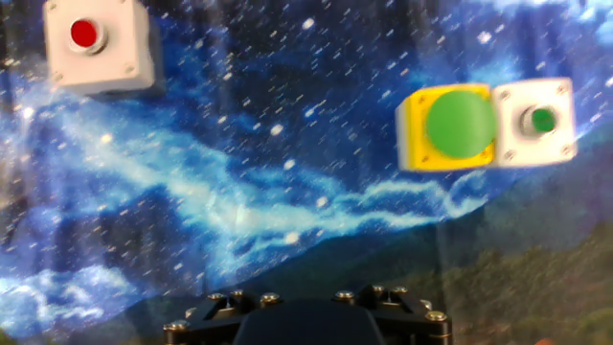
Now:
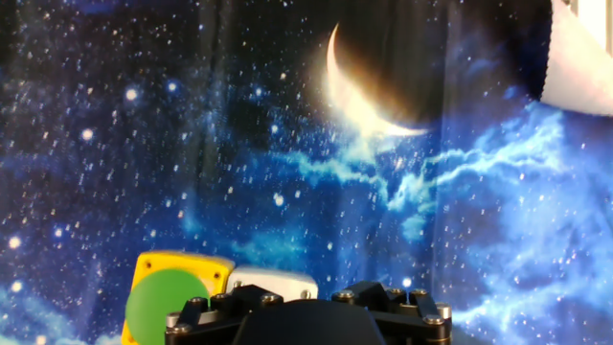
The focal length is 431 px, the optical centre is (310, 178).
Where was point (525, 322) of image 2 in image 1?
out of view
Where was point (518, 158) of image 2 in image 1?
out of view
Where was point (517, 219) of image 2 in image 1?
out of view
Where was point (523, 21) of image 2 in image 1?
out of view
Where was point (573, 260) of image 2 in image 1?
out of view
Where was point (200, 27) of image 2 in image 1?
out of view
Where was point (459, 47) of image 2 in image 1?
out of view
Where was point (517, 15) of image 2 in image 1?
out of view
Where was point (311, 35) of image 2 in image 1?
out of view
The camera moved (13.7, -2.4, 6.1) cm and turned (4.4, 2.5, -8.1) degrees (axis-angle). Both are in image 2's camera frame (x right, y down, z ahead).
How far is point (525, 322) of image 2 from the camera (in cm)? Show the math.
Match in image 1: out of view, so can't triangulate
Depth by eye ≈ 42.3 cm
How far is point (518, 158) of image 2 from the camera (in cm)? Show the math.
Match in image 1: out of view, so can't triangulate
Depth by eye ≈ 43.8 cm
